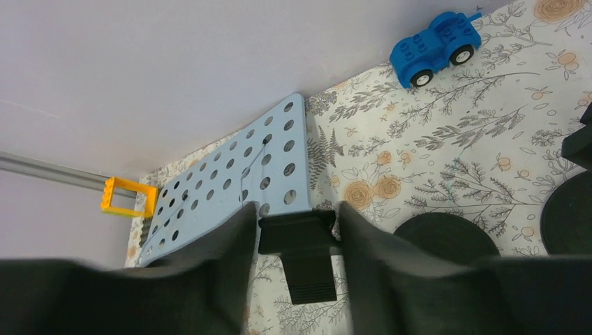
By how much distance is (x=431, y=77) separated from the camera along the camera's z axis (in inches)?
14.32

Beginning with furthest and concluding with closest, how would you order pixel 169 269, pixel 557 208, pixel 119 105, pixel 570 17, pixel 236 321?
pixel 119 105 → pixel 570 17 → pixel 557 208 → pixel 236 321 → pixel 169 269

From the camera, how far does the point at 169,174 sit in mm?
684

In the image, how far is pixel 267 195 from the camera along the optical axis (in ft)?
1.286

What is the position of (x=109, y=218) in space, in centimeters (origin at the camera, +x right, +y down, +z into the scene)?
(-47.1, 11.7, 74.4)

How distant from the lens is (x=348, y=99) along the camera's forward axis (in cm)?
43.9

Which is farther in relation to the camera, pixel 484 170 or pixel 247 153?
pixel 247 153

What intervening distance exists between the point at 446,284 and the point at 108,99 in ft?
1.783

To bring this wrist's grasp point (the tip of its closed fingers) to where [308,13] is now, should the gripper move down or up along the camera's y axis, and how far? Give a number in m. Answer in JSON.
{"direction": "up", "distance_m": 0.202}

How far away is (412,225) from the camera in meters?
0.323

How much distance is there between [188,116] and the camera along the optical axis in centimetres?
52.6

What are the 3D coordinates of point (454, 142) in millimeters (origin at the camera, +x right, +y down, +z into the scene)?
(172, -31, 332)

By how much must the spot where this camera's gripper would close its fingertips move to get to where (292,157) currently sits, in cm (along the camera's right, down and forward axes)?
(-0.7, -3.6, 24.9)

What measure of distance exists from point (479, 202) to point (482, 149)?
2.20 inches

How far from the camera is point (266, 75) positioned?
0.442 m

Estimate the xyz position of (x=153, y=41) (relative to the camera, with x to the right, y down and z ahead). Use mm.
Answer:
(-180, -160, 371)

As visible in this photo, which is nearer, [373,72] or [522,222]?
[522,222]

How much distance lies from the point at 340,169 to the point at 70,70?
0.390 metres

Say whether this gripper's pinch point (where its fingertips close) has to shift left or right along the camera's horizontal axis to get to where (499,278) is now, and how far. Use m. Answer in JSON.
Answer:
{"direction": "right", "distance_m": 0.024}

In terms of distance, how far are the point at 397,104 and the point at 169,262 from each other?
36.9cm

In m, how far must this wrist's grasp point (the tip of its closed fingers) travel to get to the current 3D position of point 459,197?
0.234

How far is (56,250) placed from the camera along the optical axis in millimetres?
640

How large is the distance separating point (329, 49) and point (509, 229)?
29.5cm

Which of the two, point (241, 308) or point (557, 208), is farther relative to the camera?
point (557, 208)

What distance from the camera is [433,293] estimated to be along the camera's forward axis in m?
0.046

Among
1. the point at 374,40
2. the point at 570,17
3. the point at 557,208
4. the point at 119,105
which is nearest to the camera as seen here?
the point at 557,208

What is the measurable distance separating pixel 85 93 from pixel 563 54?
0.603 metres
